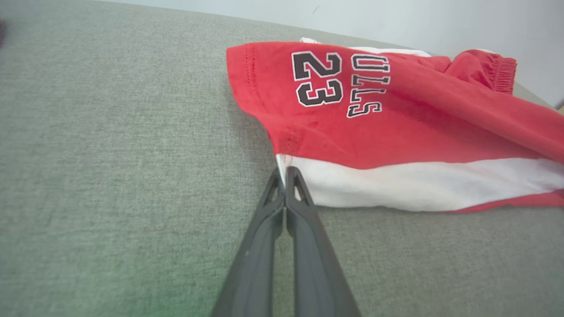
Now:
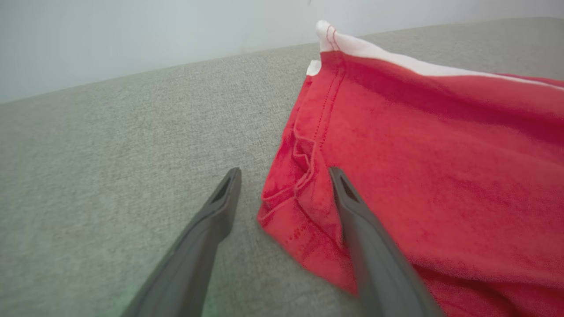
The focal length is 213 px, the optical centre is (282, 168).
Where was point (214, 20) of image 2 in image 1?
[242, 10]
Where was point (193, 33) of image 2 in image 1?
[226, 15]
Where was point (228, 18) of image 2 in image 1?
[252, 11]
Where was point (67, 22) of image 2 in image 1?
out of view
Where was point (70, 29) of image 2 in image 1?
out of view
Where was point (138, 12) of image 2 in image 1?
out of view
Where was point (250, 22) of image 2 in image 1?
[266, 18]
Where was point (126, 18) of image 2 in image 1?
out of view
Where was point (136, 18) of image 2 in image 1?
out of view
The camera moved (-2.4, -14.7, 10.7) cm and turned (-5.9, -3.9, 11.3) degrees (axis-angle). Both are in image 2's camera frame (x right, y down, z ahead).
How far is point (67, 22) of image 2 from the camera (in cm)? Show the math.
Same point in image 1: out of view, so can't triangulate
Depth ≈ 27.1 cm
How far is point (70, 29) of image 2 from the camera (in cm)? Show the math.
Same point in image 1: out of view, so can't triangulate
Depth ≈ 27.8 cm
